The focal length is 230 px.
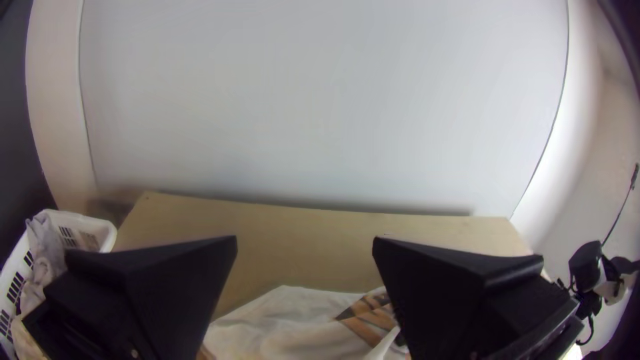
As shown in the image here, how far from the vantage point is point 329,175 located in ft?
2.08

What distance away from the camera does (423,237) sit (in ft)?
1.70

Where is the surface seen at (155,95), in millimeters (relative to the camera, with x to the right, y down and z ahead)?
(-391, -233, 480)

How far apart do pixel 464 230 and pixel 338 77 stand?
562 mm

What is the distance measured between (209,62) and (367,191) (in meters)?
0.56

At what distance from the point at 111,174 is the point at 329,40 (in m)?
0.80

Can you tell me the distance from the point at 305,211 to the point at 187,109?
15.59 inches

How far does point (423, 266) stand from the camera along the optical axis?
66mm

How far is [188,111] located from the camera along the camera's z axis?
0.51 meters

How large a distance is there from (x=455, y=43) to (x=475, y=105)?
0.20m

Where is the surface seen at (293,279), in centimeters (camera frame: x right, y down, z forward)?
(-1.8, 16.7, 38.2)

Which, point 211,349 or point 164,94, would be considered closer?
point 211,349

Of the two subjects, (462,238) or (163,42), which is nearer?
(163,42)

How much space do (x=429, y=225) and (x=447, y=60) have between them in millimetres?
458

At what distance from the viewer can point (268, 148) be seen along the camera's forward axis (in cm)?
57.9

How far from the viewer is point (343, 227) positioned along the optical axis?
1.689 ft

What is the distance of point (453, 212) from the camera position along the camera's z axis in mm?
747

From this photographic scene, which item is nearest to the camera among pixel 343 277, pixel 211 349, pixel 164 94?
pixel 211 349

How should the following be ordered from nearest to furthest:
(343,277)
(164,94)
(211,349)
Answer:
(211,349)
(343,277)
(164,94)

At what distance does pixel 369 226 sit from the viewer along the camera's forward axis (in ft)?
1.74

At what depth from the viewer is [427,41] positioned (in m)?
0.44

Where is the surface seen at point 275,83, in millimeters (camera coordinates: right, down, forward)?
(-65, -233, 493)
